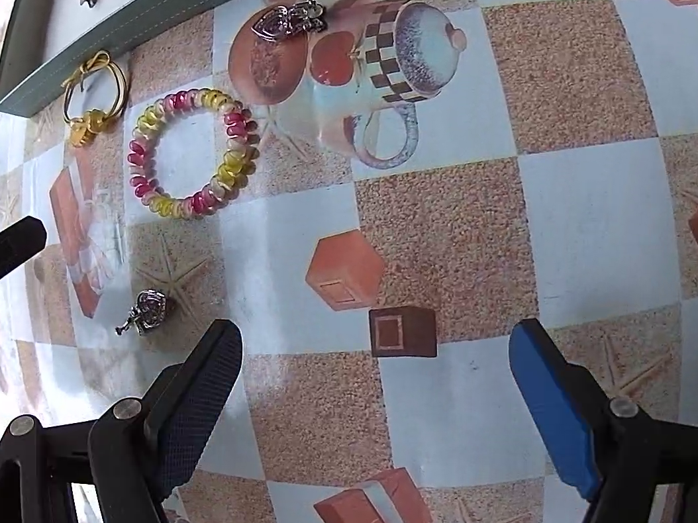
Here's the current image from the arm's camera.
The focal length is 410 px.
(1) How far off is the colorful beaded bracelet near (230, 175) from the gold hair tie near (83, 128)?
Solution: About 11.8 centimeters apart.
